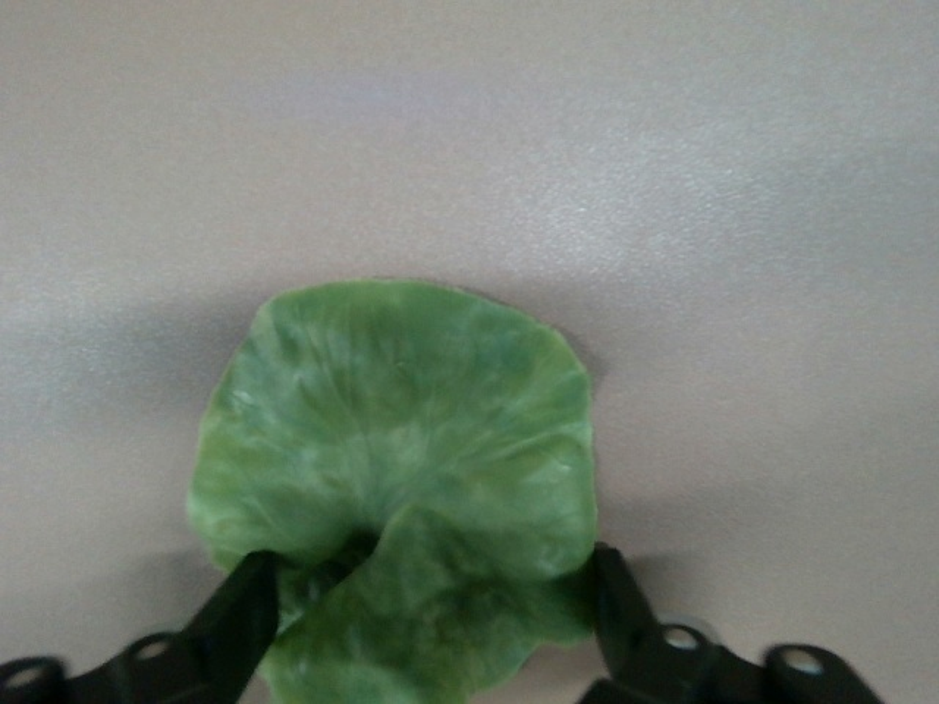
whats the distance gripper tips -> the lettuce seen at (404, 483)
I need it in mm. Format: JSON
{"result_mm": 41}
